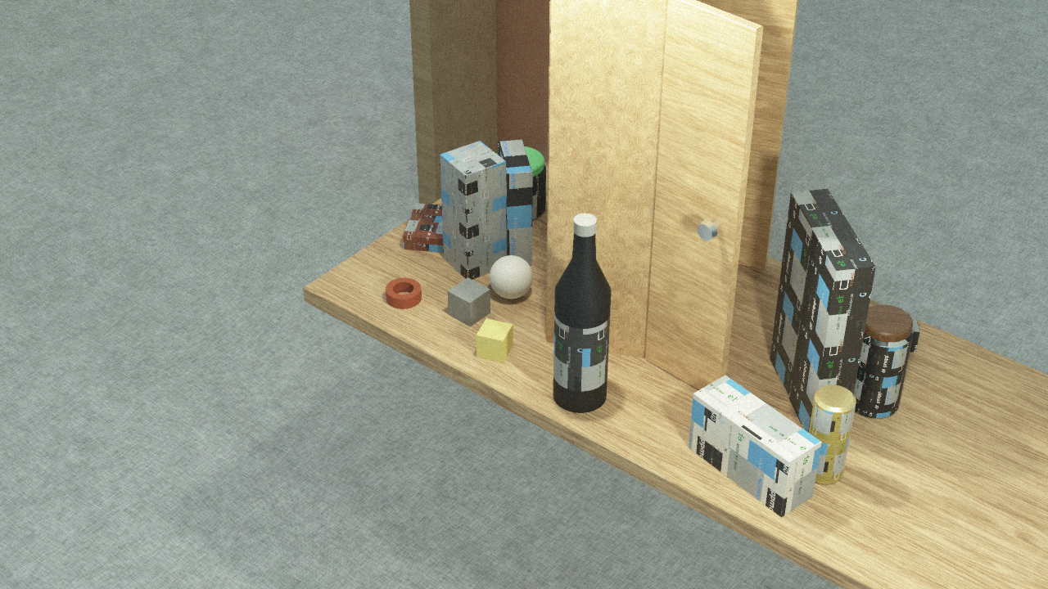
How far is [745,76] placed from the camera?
1.846 m

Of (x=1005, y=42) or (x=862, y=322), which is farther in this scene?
(x=1005, y=42)

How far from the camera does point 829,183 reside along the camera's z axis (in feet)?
13.012

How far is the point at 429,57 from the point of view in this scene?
11.610 feet

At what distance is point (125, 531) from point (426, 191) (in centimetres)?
121.0

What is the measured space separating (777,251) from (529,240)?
1.471 meters

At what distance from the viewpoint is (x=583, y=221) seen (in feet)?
6.492

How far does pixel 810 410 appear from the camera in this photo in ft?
6.785

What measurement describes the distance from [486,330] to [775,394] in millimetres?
424

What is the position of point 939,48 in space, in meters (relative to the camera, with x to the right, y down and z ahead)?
(1.244, -0.736, 4.562)

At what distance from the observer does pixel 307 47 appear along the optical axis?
4561mm

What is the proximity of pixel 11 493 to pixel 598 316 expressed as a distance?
1.558m

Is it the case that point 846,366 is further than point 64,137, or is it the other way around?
point 64,137

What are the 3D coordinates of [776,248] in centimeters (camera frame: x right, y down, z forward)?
(61.9, -11.3, 373.3)

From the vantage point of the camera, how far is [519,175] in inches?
90.88

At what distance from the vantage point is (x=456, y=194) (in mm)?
2309

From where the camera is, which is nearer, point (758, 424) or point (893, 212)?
point (758, 424)
